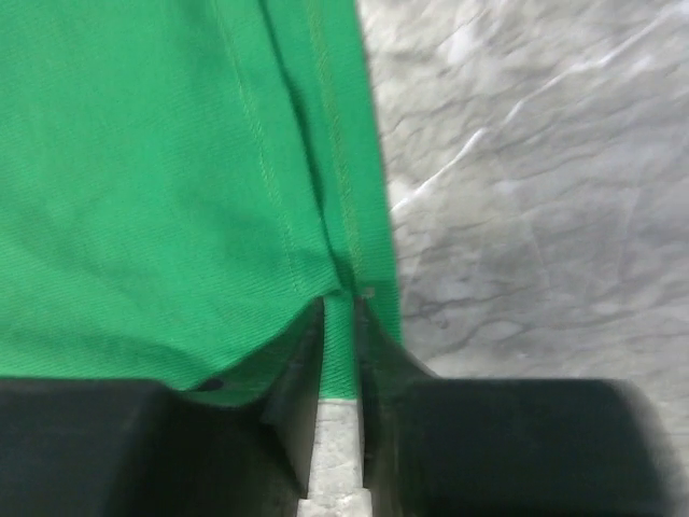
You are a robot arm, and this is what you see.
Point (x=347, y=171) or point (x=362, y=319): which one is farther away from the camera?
point (x=347, y=171)
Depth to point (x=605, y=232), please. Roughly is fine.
approximately 151 millimetres
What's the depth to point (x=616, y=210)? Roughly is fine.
approximately 149 millimetres
